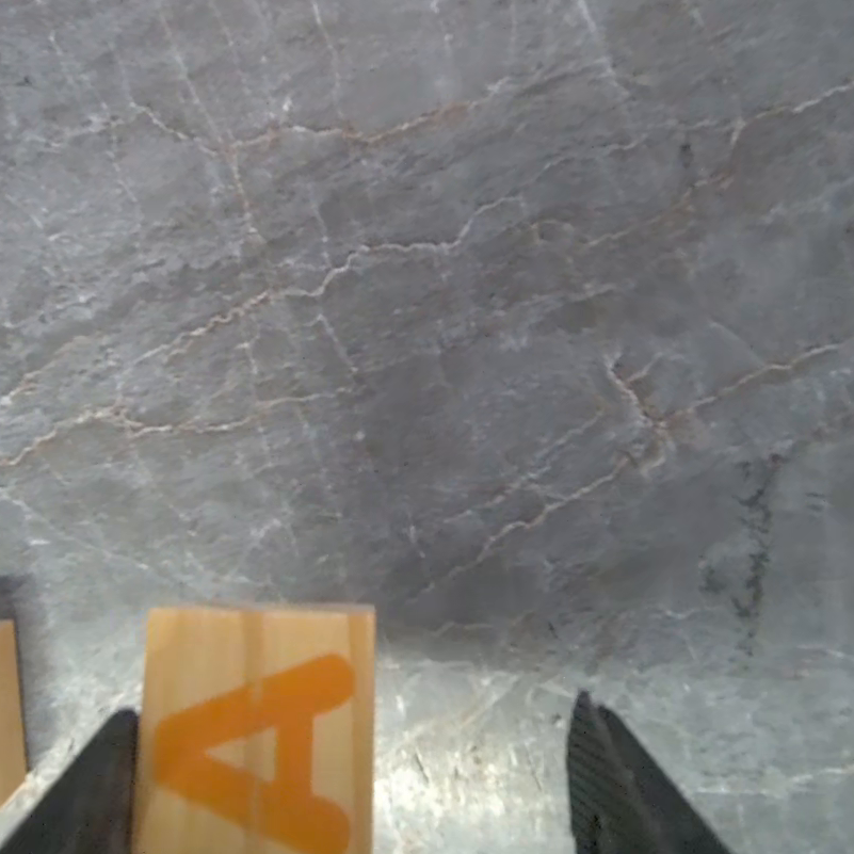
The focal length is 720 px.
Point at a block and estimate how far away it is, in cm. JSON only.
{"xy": [259, 679], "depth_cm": 8.3}
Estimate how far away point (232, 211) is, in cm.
14.2
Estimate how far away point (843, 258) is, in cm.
13.5
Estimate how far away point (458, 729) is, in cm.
13.8
